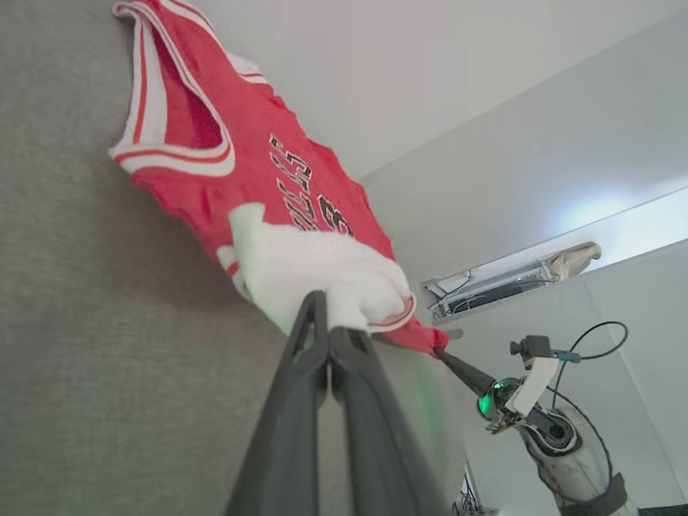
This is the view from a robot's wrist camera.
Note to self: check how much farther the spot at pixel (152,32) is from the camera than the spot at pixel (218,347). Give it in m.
Roughly 0.04 m.
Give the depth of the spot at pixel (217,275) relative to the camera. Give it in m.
Roughly 0.22 m.
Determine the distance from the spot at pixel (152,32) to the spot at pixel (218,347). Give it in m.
Roughly 0.23 m.
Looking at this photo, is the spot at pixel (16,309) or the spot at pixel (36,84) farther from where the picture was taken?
The spot at pixel (36,84).
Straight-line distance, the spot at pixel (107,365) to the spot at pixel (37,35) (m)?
Roughly 0.19 m.
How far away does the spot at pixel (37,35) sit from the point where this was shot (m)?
Roughly 0.18 m.
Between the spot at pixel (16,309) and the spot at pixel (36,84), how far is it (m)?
Roughly 0.12 m.
